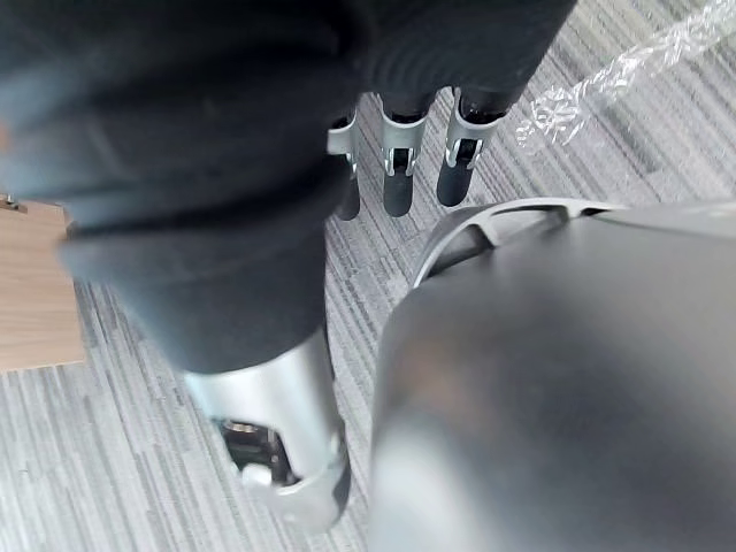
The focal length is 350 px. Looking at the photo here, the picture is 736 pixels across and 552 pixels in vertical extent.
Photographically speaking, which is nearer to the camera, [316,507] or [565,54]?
[316,507]

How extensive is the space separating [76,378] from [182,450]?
0.488 meters

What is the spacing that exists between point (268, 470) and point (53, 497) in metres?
1.537

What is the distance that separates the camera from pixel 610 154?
0.513 m

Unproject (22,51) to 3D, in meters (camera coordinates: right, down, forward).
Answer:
(-0.033, -0.023, 0.033)

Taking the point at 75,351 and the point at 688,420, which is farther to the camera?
the point at 75,351

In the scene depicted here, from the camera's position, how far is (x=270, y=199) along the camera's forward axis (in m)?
0.046

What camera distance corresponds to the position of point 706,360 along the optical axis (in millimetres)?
107

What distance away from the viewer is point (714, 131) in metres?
0.465

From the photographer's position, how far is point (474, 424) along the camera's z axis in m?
0.131

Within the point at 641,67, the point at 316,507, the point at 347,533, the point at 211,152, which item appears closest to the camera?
the point at 211,152

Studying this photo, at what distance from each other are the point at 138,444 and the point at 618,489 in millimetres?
1115

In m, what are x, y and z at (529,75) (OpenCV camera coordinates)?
(0.044, -0.055, 0.089)

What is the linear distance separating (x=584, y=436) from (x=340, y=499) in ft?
0.256

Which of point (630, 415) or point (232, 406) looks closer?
point (232, 406)

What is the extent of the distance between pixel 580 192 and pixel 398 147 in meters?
0.482

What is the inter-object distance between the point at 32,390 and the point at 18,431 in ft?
0.591

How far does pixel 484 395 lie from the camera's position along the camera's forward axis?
0.456ft

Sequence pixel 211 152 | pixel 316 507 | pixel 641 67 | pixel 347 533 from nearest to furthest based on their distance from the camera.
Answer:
pixel 211 152
pixel 316 507
pixel 641 67
pixel 347 533

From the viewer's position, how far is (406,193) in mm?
215

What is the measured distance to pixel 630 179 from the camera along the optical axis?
50.0 cm

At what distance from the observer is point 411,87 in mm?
71

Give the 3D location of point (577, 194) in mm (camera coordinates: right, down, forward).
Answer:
(333, -144, 526)
